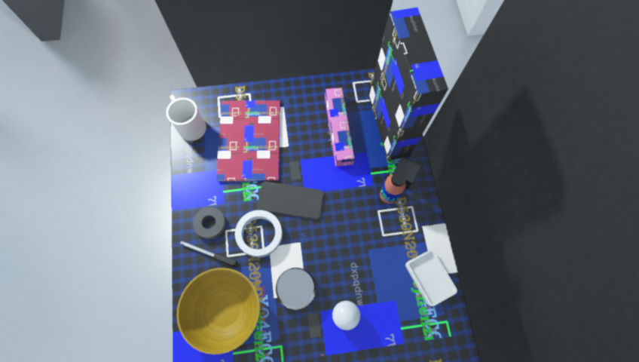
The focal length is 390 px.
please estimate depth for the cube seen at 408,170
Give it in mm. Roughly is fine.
906
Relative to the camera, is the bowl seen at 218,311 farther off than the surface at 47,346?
no
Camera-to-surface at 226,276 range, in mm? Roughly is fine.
835
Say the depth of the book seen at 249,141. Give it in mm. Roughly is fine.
967
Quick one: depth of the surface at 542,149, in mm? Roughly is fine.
830
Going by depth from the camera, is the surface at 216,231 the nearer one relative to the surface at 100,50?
yes
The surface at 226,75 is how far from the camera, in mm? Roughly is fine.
1354
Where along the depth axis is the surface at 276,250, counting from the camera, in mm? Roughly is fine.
887
